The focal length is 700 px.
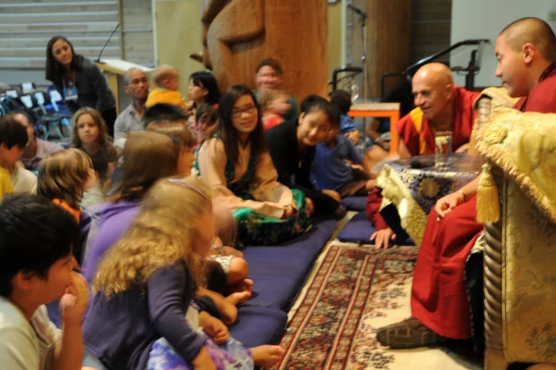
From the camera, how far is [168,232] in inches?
80.8

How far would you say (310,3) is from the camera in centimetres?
476

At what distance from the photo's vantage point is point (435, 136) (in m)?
3.86

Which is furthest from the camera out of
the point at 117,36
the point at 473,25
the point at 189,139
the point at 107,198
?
the point at 117,36

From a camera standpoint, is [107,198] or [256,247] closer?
[107,198]

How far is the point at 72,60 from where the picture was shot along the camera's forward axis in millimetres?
5667

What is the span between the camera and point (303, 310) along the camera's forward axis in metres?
3.12

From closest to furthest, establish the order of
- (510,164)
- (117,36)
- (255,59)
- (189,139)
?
(510,164), (189,139), (255,59), (117,36)

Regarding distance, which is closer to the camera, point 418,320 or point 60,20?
point 418,320

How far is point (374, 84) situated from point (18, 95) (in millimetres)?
4763

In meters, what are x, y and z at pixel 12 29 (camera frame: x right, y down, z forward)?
(-4.60, -2.69, 12.02)

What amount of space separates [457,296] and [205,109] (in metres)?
2.40

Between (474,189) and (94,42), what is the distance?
10038 millimetres

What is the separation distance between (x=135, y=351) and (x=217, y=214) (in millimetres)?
980

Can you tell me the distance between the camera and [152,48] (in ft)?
38.0

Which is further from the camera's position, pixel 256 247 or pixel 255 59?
pixel 255 59

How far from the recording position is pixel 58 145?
5250 mm

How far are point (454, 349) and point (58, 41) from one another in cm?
423

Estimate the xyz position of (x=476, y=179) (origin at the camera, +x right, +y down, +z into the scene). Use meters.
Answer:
(0.77, -0.02, 2.77)

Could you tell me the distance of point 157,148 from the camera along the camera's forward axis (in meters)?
2.45

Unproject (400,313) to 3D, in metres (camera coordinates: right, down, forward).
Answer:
(0.53, 0.56, 3.05)

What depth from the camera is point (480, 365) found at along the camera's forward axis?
2.57 meters

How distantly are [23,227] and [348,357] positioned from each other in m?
1.55
